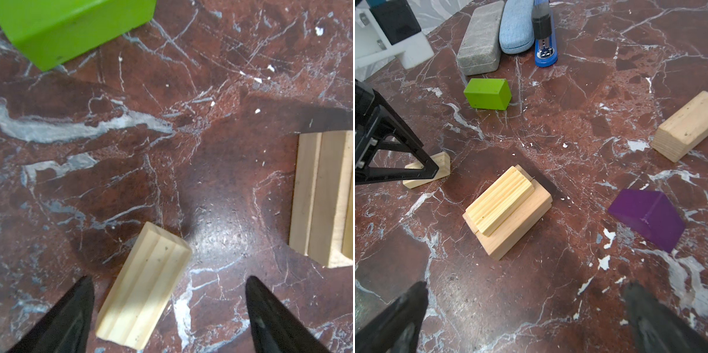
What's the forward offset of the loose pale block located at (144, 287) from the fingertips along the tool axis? about 0.9 cm
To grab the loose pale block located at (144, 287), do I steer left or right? left
